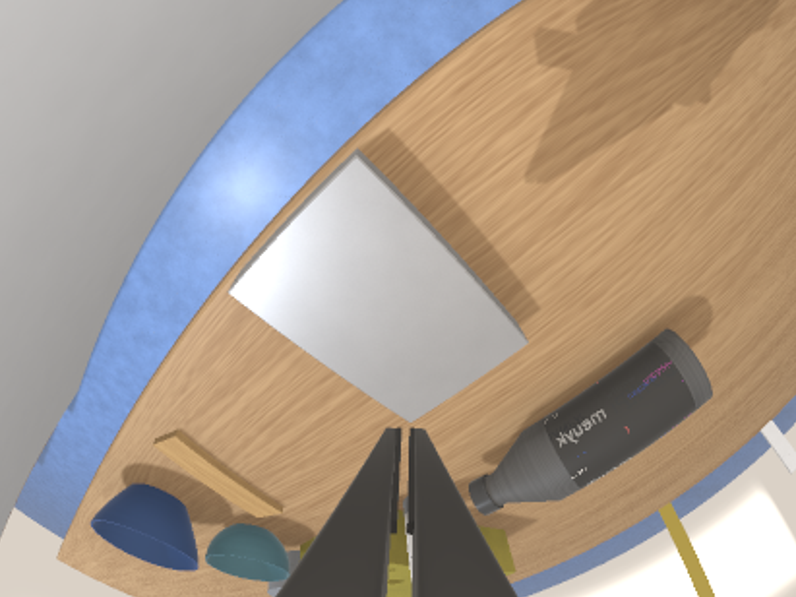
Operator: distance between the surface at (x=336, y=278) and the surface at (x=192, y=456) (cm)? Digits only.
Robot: 20.1
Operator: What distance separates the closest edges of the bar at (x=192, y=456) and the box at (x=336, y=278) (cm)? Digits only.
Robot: 14.6
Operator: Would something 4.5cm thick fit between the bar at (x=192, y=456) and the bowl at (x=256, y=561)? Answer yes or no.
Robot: No.
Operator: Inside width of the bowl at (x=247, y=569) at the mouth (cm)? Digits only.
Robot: 8.8
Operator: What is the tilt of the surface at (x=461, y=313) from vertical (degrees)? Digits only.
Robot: 90
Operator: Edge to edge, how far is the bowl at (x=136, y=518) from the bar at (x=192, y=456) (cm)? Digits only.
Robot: 6.1
